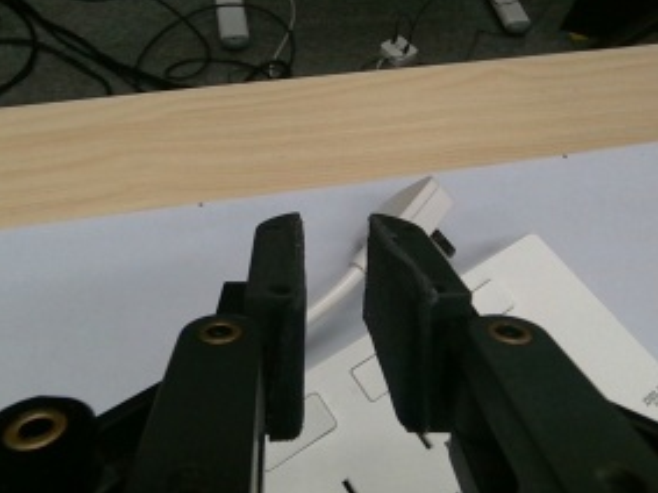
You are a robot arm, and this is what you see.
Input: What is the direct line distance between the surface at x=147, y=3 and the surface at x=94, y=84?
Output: 29.3cm
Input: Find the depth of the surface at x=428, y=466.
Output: 17.2cm
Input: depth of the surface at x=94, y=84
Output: 108.3cm
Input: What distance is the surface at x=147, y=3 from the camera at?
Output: 122.7cm
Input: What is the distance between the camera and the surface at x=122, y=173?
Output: 26.8cm
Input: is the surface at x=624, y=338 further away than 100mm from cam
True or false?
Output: true
